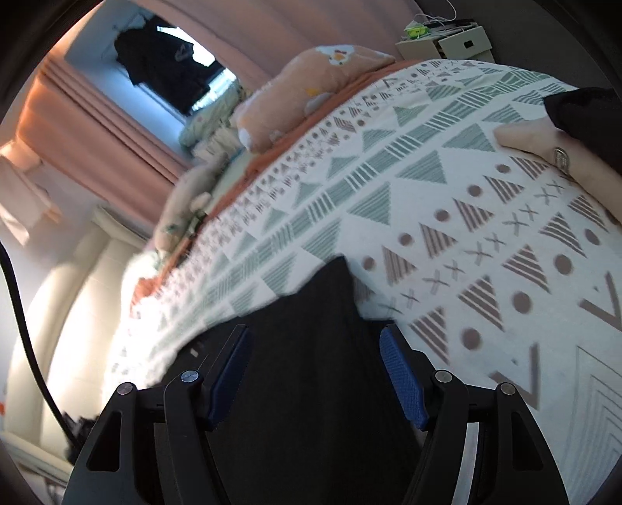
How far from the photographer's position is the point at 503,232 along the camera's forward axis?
0.487ft

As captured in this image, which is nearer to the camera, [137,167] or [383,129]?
[383,129]

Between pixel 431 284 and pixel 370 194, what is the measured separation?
163mm

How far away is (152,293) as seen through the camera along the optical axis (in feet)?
2.813

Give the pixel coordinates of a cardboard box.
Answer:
[446,43]

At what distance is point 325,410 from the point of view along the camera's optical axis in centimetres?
16.3

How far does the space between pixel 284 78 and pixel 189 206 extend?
2.474 feet

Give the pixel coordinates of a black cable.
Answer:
(19,312)

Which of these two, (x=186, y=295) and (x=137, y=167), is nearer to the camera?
(x=186, y=295)

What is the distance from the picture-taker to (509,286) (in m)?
0.128

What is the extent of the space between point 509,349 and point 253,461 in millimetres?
230

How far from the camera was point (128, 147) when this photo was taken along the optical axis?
3.407 feet

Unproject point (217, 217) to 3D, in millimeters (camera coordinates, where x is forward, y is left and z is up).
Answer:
(689, 299, 155)

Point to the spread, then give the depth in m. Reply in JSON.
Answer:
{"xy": [428, 175], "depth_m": 0.243}

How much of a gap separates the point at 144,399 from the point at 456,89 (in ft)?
1.729

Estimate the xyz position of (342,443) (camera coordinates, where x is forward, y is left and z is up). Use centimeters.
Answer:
(13.8, -2.0, -12.7)

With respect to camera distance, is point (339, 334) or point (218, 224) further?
point (218, 224)

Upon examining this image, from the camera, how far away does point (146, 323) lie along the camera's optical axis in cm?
73.9

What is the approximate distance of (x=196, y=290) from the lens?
538mm

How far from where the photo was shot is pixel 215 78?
152.0 centimetres

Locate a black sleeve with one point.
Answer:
(582, 113)
